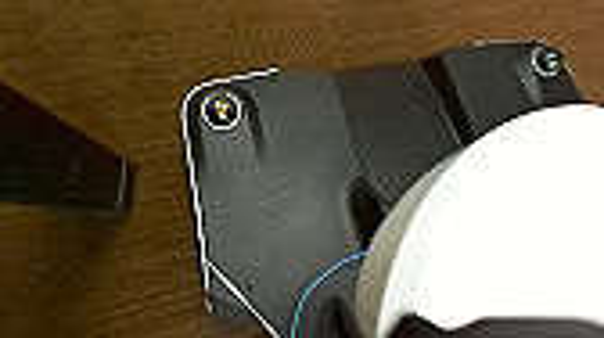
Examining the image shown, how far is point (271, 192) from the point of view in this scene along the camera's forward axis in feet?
1.421

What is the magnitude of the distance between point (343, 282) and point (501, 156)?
0.310 m

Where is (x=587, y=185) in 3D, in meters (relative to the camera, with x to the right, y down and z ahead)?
(0.126, 0.007, 0.143)

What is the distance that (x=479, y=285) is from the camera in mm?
135

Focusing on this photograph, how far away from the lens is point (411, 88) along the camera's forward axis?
0.557 m

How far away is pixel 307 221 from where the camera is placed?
425 mm

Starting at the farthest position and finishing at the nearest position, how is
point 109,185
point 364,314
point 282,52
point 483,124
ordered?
1. point 282,52
2. point 109,185
3. point 483,124
4. point 364,314

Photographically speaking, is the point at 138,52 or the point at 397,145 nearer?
the point at 397,145

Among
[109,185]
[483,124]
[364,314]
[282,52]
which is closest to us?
[364,314]

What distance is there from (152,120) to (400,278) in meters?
0.690

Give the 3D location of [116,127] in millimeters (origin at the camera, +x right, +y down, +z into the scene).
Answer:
(-408, -91, 718)

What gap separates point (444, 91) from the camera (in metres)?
0.538

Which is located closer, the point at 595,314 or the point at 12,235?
the point at 595,314

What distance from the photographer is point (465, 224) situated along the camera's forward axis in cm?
13.4

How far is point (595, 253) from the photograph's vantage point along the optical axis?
143 mm

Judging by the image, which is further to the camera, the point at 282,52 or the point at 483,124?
the point at 282,52

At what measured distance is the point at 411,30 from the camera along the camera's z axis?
0.780 metres

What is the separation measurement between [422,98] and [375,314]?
500 millimetres

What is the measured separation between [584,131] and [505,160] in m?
0.035

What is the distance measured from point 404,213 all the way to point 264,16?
2.513ft

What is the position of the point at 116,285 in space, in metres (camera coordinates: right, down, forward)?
(-0.353, 0.223, 0.622)

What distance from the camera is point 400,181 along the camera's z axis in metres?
0.488

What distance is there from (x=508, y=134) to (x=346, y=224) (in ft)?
1.038
